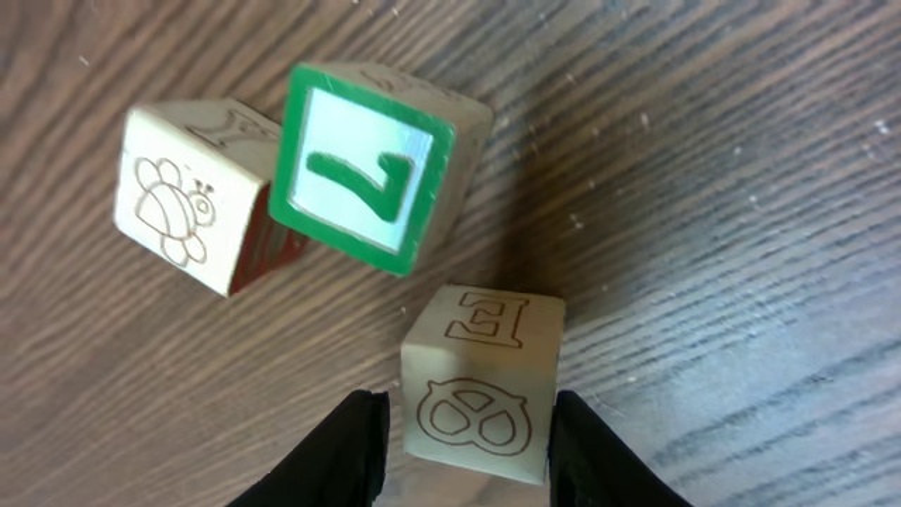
Which side of the bug-printed block @ <178, 204> do I nudge, right or left, so it ends up farther from the middle of the image?
right
If something is placed just left of the lettered block @ <483, 379> in the picture, is it on the side of the lettered block @ <483, 379> that faces the bug-printed block @ <178, 204>?
yes
